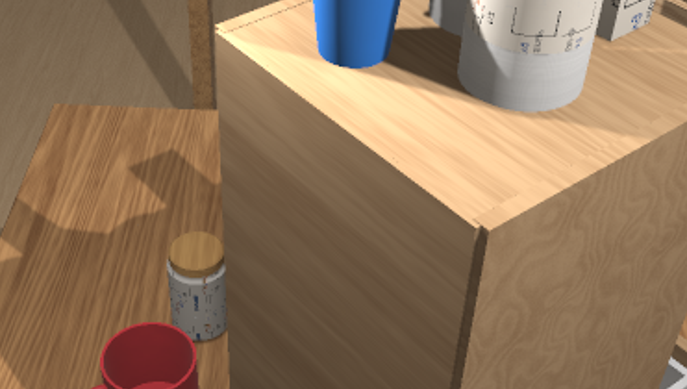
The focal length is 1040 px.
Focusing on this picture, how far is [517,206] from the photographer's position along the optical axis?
1.841ft

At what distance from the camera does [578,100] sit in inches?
25.17

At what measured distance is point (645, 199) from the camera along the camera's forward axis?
648 millimetres

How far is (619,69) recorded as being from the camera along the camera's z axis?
0.67 meters

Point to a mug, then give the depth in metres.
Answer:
(147,371), 1.053 metres

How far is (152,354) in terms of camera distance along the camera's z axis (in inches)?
40.88

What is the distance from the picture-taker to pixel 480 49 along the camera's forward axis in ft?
2.03

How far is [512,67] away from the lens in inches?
24.08

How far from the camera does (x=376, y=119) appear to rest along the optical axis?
2.024 ft

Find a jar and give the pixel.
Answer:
[197,284]
